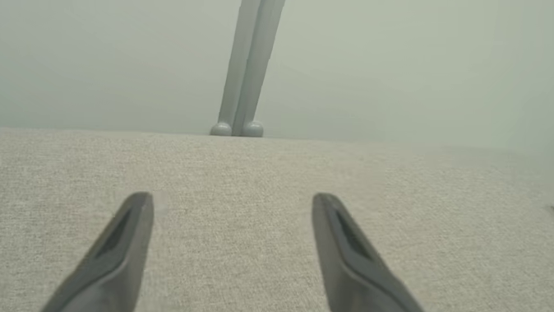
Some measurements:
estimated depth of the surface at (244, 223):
27.7 cm
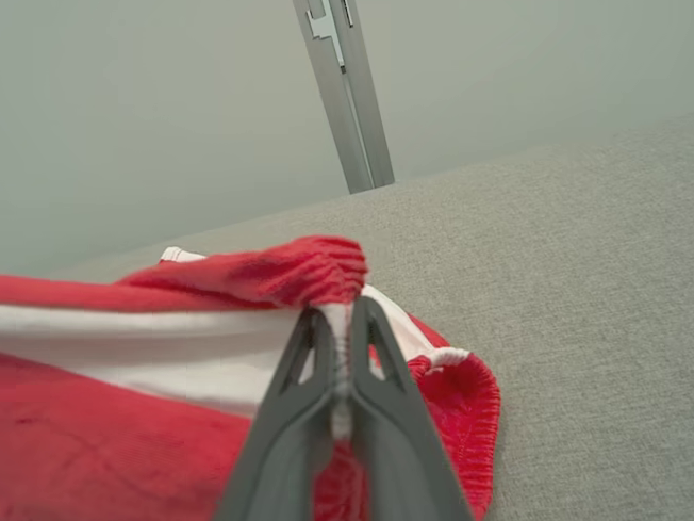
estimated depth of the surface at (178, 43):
69.8 cm
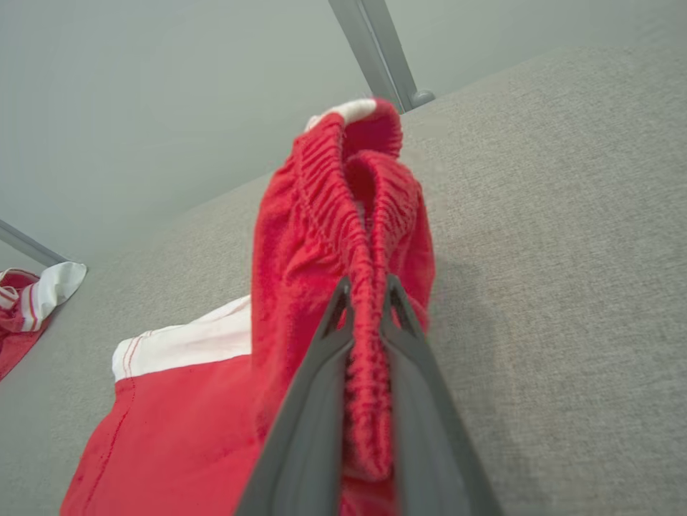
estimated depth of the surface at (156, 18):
53.5 cm
